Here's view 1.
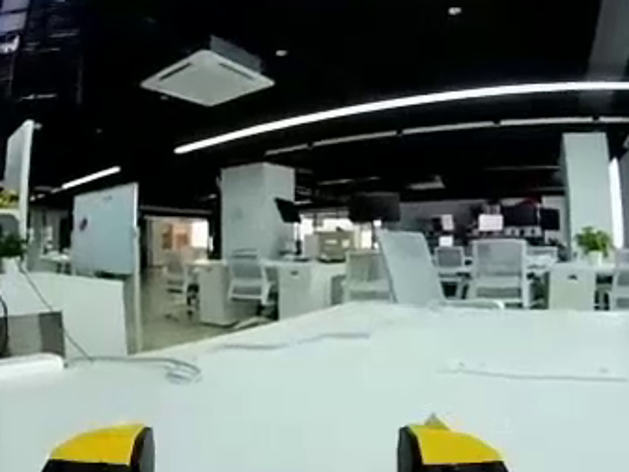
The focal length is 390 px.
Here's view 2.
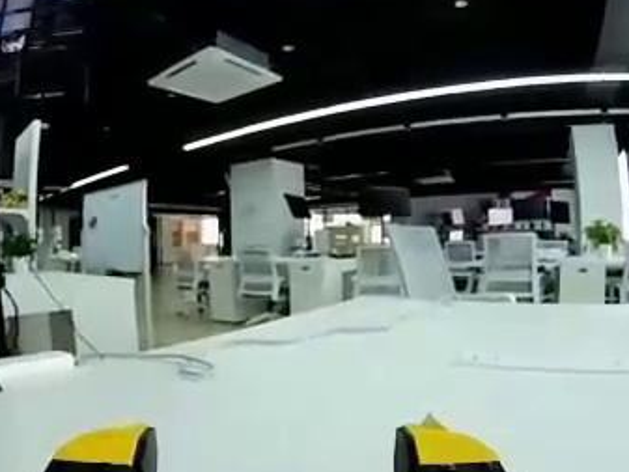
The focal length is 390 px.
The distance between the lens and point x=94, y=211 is 270.1 cm.
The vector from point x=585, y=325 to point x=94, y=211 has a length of 306.9 cm.
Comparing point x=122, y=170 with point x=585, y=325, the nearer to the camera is point x=585, y=325.
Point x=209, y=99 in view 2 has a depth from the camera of 386.3 cm.
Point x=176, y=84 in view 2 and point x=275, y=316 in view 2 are 261.6 cm apart.
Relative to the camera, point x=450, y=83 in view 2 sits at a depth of 381.8 cm.
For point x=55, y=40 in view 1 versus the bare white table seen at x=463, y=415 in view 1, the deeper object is point x=55, y=40 in view 1.
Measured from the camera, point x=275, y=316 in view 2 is 420.0 cm away.
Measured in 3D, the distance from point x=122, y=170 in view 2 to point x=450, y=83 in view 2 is 408.0 cm.
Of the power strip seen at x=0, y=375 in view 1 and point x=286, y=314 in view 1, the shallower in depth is the power strip seen at x=0, y=375 in view 1.
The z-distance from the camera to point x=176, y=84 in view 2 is 339.1 cm.
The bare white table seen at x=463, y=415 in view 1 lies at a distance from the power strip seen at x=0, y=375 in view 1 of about 59.2 cm.
